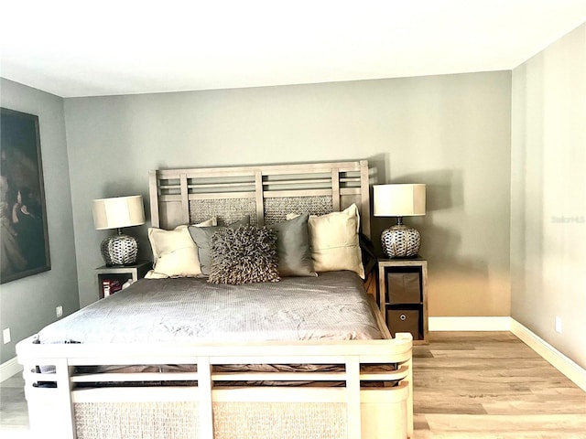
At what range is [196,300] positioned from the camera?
2.86 meters

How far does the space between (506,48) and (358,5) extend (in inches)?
60.3

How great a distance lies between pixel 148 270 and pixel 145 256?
184 millimetres

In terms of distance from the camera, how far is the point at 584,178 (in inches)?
113

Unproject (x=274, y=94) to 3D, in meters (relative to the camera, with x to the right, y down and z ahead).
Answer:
(-0.17, -1.14, 4.15)

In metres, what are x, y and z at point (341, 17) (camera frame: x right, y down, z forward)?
(0.27, -1.15, 2.59)

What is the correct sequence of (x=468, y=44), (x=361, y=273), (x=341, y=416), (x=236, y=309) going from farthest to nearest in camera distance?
(x=361, y=273), (x=468, y=44), (x=236, y=309), (x=341, y=416)

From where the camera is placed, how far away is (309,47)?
10.2 ft

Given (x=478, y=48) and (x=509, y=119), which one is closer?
(x=478, y=48)

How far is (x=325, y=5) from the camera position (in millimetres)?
2404

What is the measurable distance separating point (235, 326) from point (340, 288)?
0.93 metres

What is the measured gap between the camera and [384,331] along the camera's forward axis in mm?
2723

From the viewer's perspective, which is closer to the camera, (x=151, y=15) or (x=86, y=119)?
(x=151, y=15)

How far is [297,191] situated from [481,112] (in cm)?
177

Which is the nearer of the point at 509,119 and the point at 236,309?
the point at 236,309

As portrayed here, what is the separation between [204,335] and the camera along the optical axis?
2.31m

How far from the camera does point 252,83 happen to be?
4043 mm

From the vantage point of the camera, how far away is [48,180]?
13.3ft

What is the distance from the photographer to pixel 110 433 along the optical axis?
2.28 metres

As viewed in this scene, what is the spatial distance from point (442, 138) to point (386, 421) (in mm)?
2680

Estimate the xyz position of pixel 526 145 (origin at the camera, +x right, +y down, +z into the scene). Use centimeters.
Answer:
(191, -60, 370)

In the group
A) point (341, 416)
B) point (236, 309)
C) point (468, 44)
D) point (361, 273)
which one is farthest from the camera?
point (361, 273)

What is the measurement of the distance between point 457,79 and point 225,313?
2.93 meters
